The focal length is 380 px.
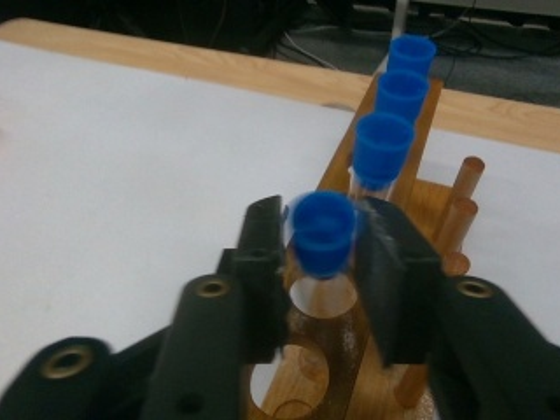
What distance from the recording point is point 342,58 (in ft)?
5.527

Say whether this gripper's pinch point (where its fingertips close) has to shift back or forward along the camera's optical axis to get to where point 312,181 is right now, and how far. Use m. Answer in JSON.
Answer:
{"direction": "forward", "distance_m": 0.162}

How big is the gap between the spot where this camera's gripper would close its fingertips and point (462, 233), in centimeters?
8.2

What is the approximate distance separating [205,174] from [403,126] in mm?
201

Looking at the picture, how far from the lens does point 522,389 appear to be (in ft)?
0.158

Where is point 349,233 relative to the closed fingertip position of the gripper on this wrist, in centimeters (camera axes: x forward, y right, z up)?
(-2.7, 0.6, 0.1)

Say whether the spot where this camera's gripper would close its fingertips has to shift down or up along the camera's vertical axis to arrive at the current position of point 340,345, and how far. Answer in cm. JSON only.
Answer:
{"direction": "down", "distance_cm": 2.7}

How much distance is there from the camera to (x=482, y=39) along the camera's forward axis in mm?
1696

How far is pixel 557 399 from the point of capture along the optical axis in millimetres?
47

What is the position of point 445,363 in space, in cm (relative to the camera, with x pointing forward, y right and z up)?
(6.8, 3.0, -2.8)

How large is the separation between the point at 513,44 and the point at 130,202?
1.921 m

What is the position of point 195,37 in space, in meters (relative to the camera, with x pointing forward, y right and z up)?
(1.496, -0.335, 0.680)

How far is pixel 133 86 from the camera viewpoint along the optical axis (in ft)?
1.254

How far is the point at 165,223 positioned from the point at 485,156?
9.24 inches

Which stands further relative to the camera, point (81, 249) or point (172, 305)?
point (81, 249)

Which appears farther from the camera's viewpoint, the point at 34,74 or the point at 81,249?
the point at 34,74

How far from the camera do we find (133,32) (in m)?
1.461

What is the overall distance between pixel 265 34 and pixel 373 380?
1734 millimetres

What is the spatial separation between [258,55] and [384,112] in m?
1.692

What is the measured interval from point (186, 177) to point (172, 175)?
0.012 metres

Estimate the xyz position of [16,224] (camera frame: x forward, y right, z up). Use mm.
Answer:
(265, -184, -10)

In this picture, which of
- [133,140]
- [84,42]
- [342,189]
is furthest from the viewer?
[84,42]

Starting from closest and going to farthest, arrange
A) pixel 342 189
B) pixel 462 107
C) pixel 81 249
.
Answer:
1. pixel 342 189
2. pixel 81 249
3. pixel 462 107

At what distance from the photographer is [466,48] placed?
165.3 cm

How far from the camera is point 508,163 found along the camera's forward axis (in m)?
0.272

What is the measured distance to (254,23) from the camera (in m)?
1.582
